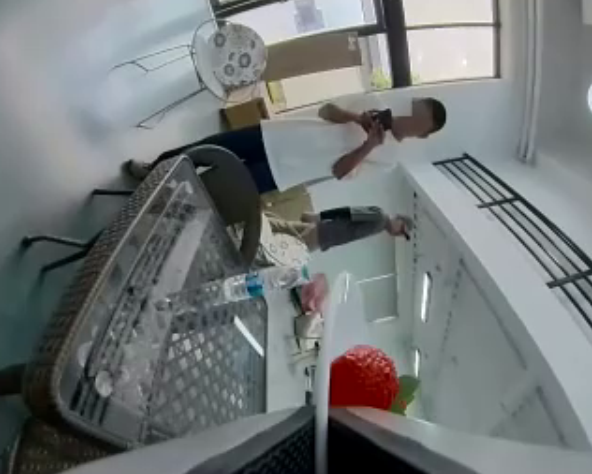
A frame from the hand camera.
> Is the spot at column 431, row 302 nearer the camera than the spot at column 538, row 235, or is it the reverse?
the spot at column 538, row 235
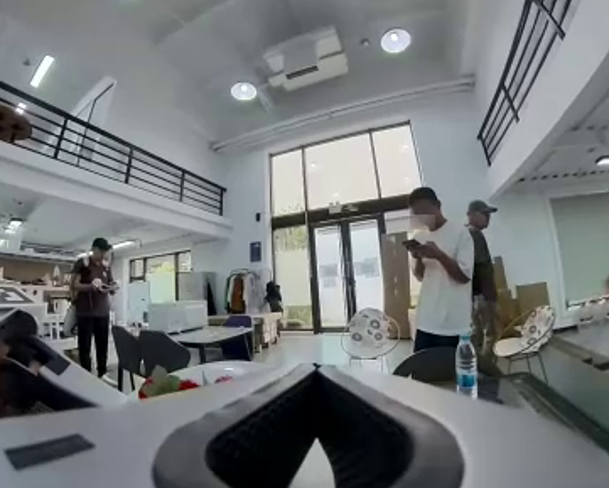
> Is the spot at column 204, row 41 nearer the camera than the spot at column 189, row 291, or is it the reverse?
the spot at column 204, row 41
